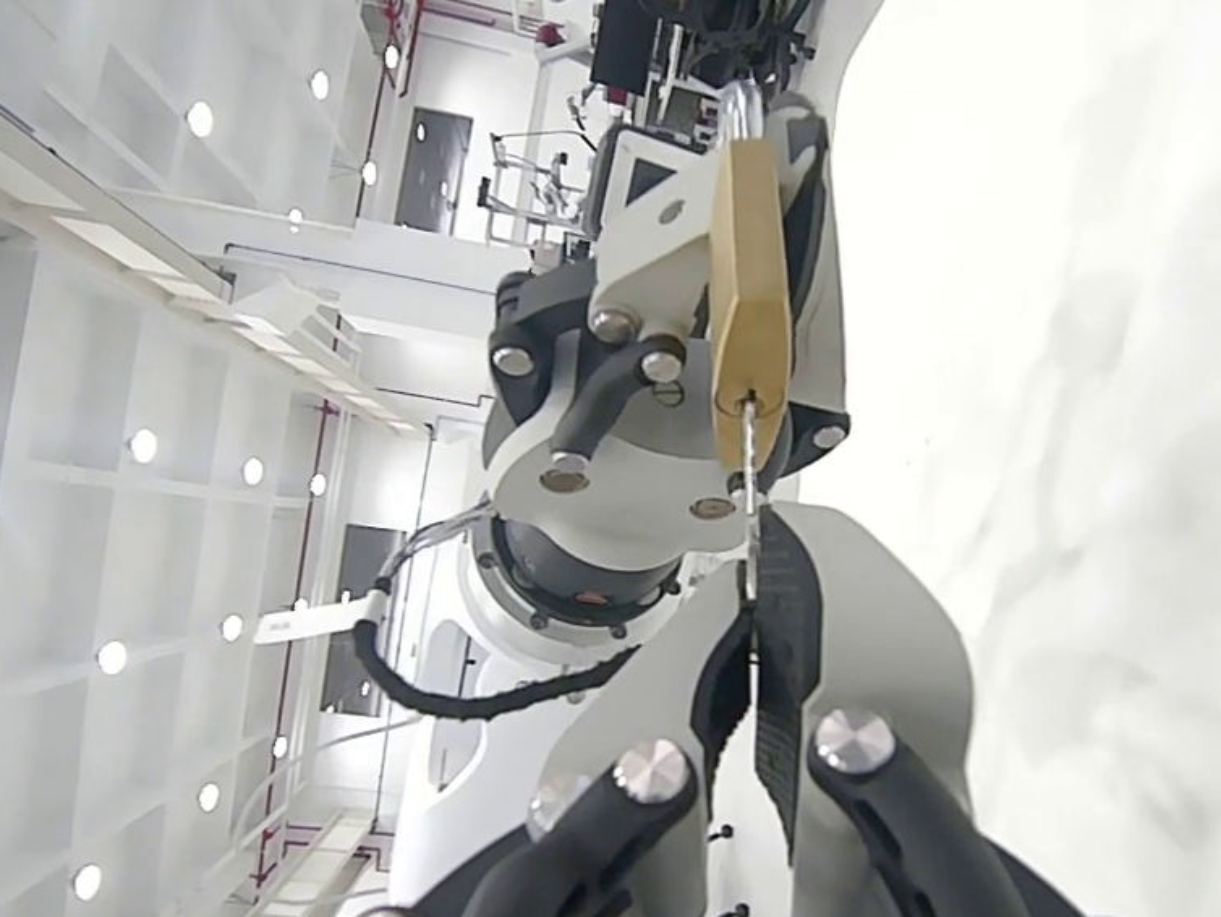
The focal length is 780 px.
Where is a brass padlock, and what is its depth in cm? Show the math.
Pixel: (752, 292)
Edge pixels: (751, 132), (751, 480)
Size in pixels = 480 - 132 = 348 px
Real size ≈ 5.4 cm
Depth = focal length · real size / size in pixels = 780 · 5.4 / 348 = 12.1 cm
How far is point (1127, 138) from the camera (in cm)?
26.4
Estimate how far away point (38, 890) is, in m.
3.785
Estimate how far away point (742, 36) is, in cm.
406.6
